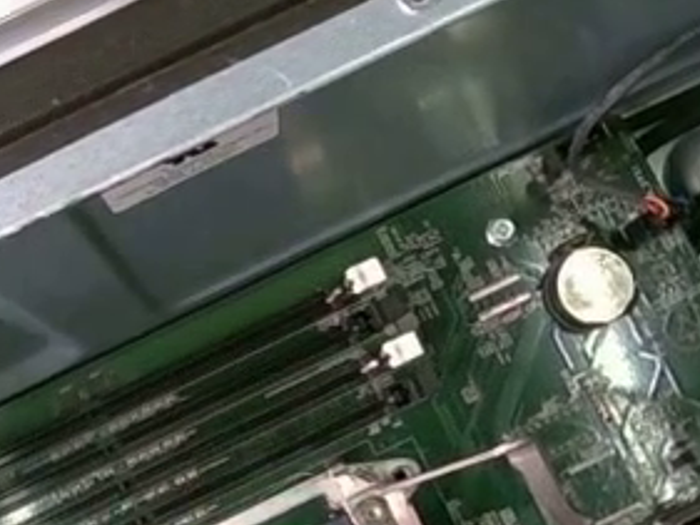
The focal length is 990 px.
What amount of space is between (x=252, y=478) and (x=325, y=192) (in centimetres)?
8.3

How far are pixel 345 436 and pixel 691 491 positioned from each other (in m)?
0.091

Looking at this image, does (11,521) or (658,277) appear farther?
(658,277)

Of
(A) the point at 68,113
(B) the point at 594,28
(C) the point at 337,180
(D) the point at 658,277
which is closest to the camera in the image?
(A) the point at 68,113

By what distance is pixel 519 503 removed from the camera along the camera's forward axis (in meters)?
0.256

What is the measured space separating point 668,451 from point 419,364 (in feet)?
0.233

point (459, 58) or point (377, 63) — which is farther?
point (459, 58)

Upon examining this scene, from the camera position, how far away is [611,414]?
0.263m

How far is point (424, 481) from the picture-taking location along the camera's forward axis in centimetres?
25.0

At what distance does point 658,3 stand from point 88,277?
11.7cm

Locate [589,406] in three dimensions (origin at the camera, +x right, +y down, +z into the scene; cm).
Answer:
(6.2, 3.8, 26.3)

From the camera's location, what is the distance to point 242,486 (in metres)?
0.251

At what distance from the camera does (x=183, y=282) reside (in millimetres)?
227

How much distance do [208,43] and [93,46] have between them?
0.53 inches

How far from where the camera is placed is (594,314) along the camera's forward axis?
0.263 meters

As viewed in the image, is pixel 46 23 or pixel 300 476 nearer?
pixel 300 476

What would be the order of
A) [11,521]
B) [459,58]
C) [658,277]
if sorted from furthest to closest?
[658,277] → [11,521] → [459,58]

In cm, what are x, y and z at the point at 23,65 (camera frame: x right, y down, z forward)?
(-3.9, -2.3, 11.7)

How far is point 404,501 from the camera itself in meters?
0.240

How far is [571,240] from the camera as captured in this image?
0.272 meters

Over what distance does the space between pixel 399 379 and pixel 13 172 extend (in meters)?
0.155

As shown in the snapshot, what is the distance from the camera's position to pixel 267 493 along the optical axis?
0.825ft

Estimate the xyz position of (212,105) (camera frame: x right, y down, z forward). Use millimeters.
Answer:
(-16, -18, 116)
